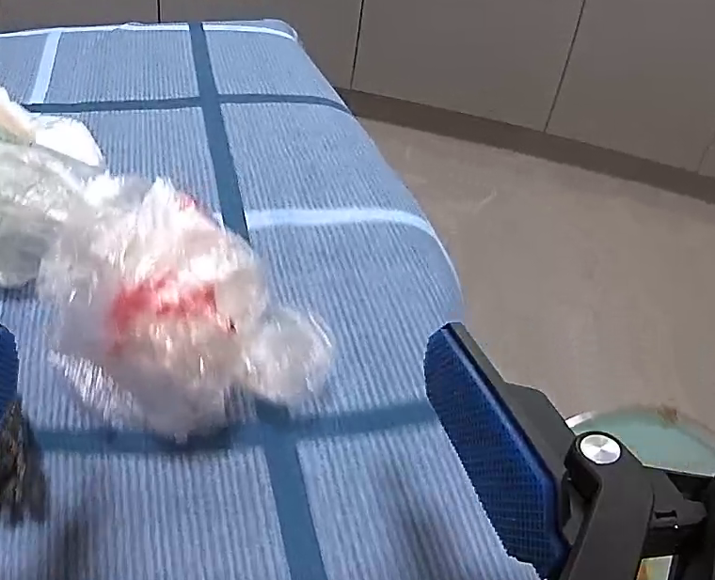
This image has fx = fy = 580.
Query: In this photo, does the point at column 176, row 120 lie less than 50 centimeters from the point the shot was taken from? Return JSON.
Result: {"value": true}
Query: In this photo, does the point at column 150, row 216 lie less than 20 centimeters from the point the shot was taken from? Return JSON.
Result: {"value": true}
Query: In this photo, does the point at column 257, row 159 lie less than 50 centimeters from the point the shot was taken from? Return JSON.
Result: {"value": true}
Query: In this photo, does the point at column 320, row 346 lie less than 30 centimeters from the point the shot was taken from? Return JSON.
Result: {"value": true}
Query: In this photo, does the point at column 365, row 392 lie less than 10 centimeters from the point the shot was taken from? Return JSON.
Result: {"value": false}
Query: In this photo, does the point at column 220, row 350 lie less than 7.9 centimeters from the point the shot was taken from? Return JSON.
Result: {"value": false}
